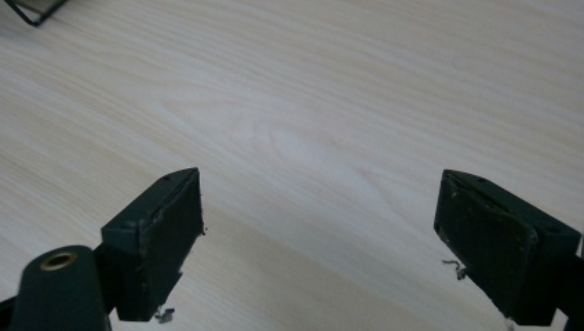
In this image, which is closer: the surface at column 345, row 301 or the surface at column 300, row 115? the surface at column 345, row 301
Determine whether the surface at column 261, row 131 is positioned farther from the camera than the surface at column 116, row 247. yep
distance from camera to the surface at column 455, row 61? about 24.8 cm
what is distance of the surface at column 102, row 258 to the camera about 6.4 cm
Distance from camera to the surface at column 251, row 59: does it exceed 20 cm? yep
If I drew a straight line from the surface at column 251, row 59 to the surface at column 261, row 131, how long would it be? about 7.0 cm
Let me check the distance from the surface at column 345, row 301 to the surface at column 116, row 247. about 14.8 cm
